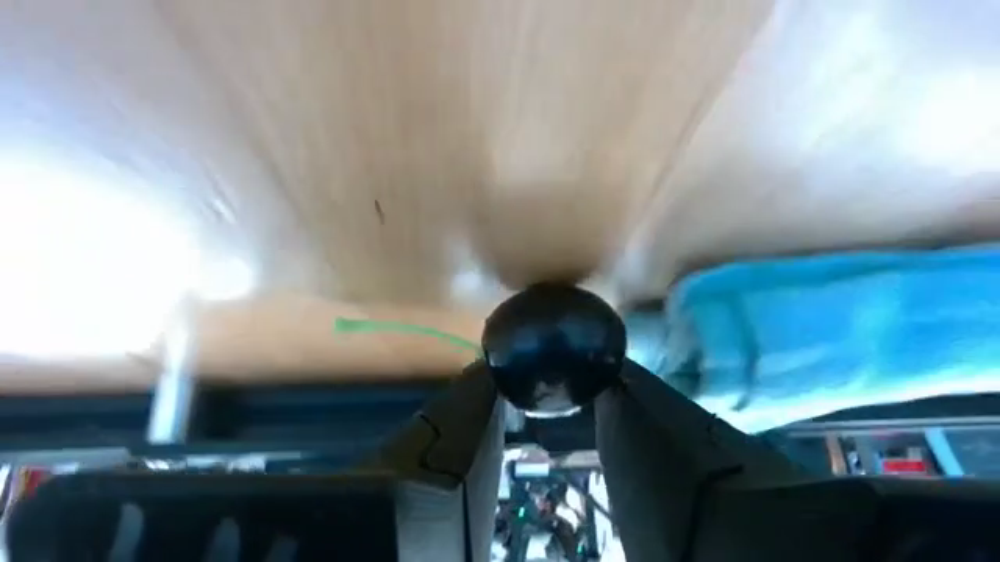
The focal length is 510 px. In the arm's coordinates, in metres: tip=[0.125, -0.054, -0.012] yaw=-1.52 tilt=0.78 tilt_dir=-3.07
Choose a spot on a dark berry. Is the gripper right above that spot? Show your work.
Dark berry: pixel (555, 342)
Going straight down, the gripper lands at: (546, 307)
Error right in the image ≈ -0.001 m
Error up in the image ≈ 0.021 m, after correcting for the viewing angle (in raw pixels, the point is below the landing spot)
Image right, in the arm's axes = (cos(yaw), sin(yaw)) = (cos(-1.52), sin(-1.52)) = (0.051, -0.999)
Image up, in the arm's axes = (-sin(yaw), cos(yaw)) = (0.999, 0.051)
Move = error right × image right + error up × image up = -0.001 × (0.051, -0.999) + 0.021 × (0.999, 0.051) = (0.021, 0.002) m
Goal = tip + move = (0.125, -0.054) + (0.021, 0.002) = (0.146, -0.052) m
Length of the move = √(0.021² + 0.002²) = 0.021 m
Lined up (within 0.02 m)? 0.021 ≥ 0.02, so no
